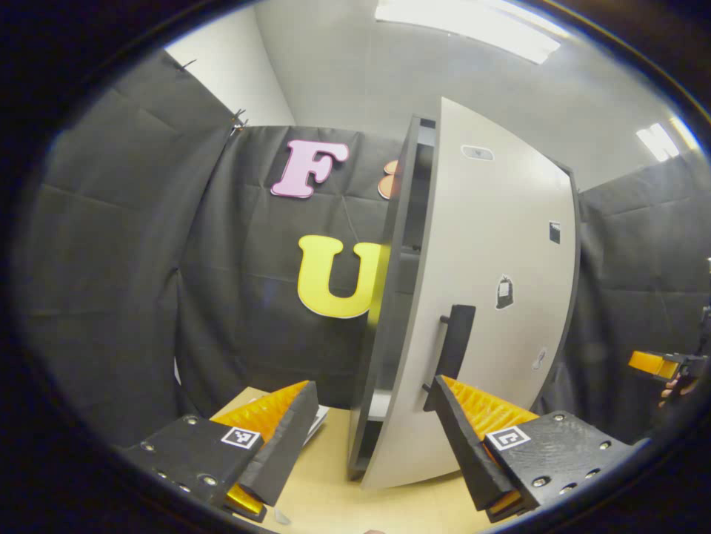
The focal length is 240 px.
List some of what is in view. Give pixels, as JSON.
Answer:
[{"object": "dark bar handle", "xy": [455, 348]}, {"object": "pale wooden table", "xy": [329, 489]}, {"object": "cabinet", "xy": [395, 297]}]

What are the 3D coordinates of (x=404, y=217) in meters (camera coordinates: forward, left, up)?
(0.352, -0.075, 0.087)

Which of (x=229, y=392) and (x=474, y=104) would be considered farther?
(x=474, y=104)

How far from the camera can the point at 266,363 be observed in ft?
2.576

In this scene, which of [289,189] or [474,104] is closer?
[289,189]

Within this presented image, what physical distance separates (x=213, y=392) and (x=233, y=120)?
4.882 feet

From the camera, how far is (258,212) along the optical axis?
857 mm

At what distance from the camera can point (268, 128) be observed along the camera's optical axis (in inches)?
37.92

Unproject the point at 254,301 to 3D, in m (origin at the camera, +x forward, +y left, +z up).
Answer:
(0.803, 0.371, -0.140)

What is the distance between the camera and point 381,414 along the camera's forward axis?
0.359 m

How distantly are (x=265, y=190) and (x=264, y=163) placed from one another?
0.570 ft

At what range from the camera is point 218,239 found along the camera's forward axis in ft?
2.671

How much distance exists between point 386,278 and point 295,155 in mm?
893

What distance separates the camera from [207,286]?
31.10 inches

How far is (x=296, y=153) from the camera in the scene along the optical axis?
3.098 ft

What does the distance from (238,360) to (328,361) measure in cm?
36.8

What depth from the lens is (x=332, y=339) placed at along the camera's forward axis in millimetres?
801
